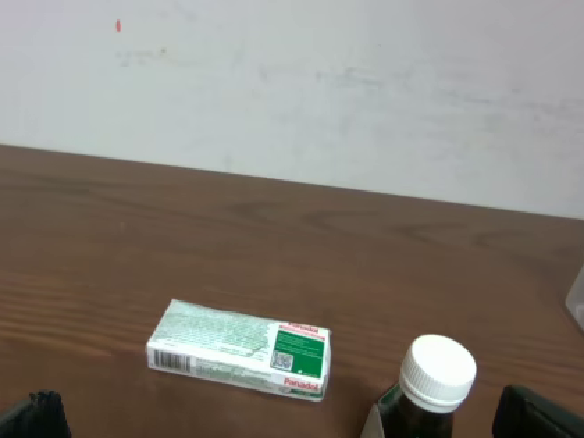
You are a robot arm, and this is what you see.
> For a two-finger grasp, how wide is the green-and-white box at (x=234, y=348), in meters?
Somewhere near 0.049 meters.
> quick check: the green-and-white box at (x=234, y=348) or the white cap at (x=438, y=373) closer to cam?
Looks like the white cap.
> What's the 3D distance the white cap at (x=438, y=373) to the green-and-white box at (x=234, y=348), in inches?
The distance is about 5.8 inches.
